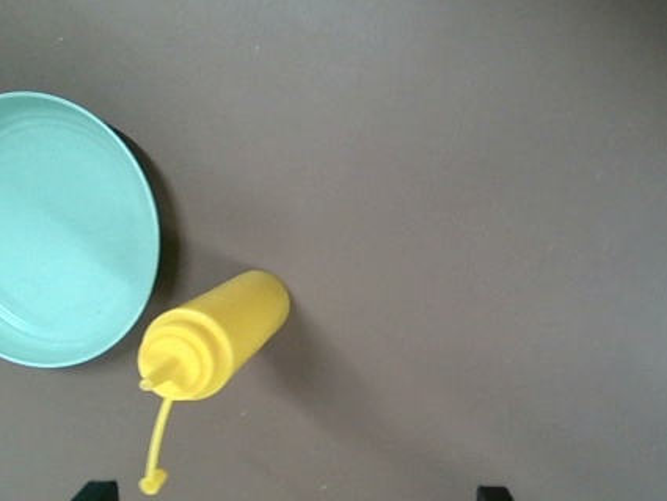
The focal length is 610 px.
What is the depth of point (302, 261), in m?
0.428
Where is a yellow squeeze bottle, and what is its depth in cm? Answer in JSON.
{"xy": [201, 341], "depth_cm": 29.5}
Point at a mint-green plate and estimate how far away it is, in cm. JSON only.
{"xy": [36, 215], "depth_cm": 45.5}
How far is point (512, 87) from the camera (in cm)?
38.5
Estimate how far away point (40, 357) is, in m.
0.452
